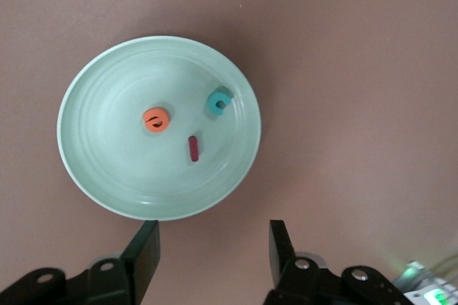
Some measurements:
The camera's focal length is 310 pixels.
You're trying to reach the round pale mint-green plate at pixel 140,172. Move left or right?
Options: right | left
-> left
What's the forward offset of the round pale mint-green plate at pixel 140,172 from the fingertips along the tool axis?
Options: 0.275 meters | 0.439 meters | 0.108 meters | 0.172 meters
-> 0.172 meters
